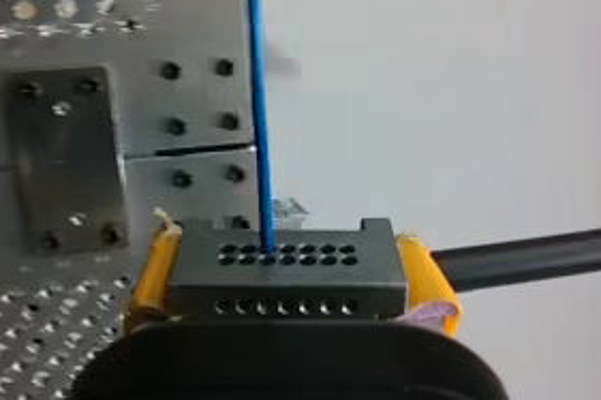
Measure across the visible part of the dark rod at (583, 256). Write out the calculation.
Real size ≈ 2.8 cm
Edges: (580, 232), (586, 273)
Size in the image = √((586 - 580)² + (273 - 232)²) = 41 px
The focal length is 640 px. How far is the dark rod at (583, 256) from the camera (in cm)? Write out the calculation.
Distance from the camera = focal length · real size / size in the image = 640 · 2.8 / 41 = 43.7 cm
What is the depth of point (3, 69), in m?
0.330
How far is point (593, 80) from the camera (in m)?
0.428
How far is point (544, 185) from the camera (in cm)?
43.7
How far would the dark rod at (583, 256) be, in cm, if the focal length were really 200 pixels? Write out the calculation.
Distance from the camera = focal length · real size / size in the image = 200 · 2.8 / 41 = 13.7 cm
